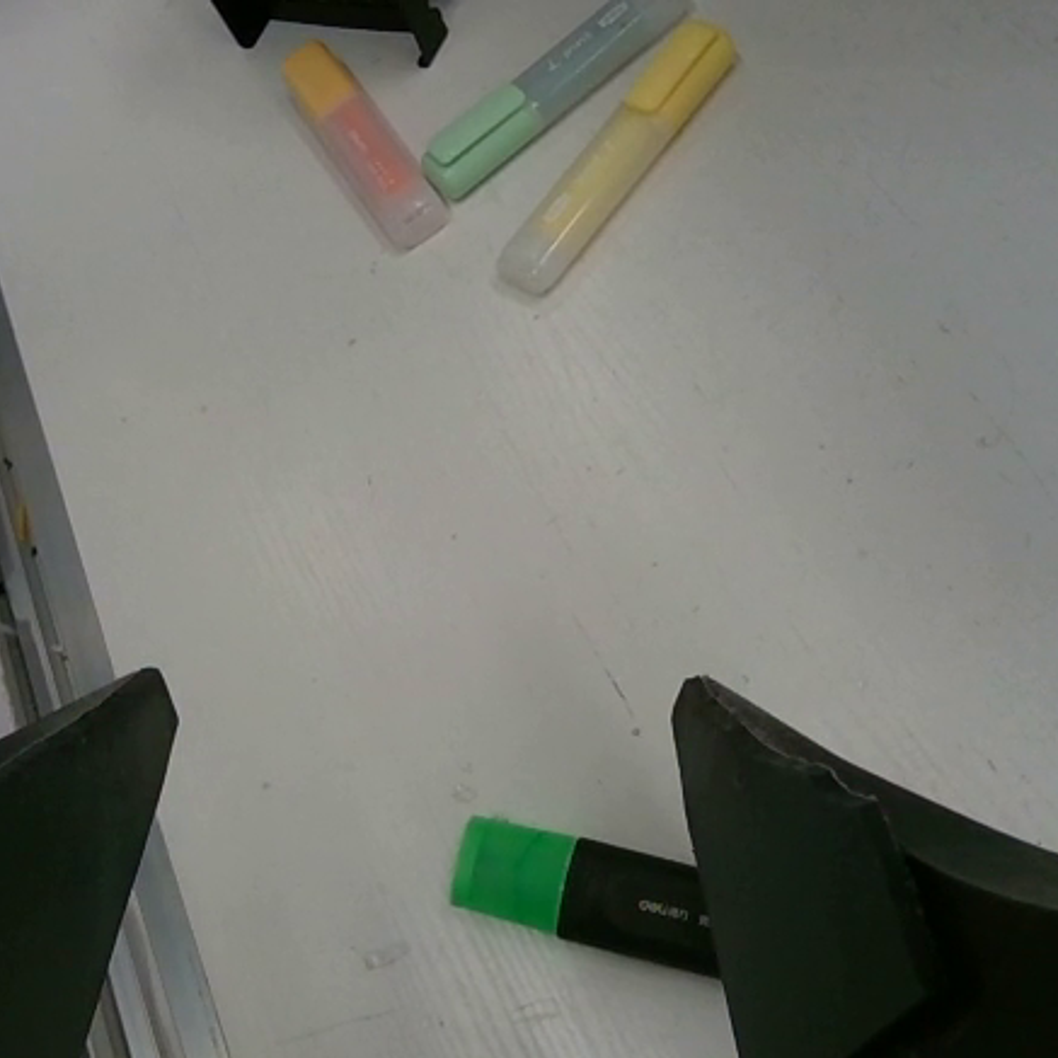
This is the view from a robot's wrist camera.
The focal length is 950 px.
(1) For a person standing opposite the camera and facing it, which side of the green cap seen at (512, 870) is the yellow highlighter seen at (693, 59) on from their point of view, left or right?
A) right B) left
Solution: B) left
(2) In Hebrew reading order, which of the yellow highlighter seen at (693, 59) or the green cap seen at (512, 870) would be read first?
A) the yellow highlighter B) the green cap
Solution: A) the yellow highlighter
